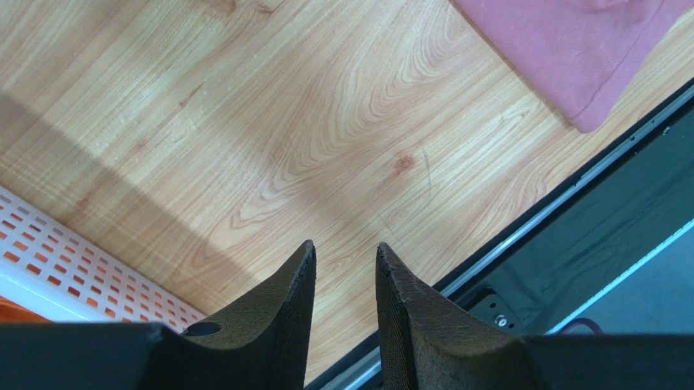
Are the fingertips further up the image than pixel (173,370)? Yes.
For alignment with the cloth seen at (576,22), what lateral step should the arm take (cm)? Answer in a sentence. The TCP must translate sideways to align with the cloth seen at (576,22), by 16.4 cm right.
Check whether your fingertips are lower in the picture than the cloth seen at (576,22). Yes.
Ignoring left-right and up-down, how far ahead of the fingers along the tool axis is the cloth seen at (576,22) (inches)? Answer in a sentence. The gripper's remaining advance to be level with the cloth seen at (576,22) is 8.2 in.
